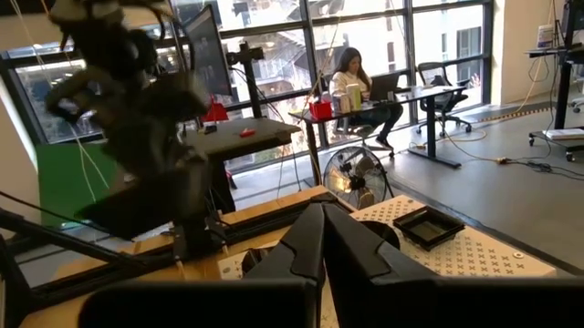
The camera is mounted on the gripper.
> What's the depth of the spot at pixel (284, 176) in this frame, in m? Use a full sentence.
From where the picture was taken, the spot at pixel (284, 176) is about 3.491 m away.
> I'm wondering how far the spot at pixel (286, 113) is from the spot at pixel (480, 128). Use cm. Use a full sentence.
The actual distance between the spot at pixel (480, 128) and the spot at pixel (286, 113) is close to 263.9 cm.
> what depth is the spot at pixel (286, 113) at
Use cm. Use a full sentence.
The distance between the lens and the spot at pixel (286, 113) is 379.3 cm.
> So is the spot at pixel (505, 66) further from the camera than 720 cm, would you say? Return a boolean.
False
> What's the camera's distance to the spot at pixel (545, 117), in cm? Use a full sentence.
The camera is separated from the spot at pixel (545, 117) by 392.1 cm.
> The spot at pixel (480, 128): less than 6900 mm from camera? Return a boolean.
True
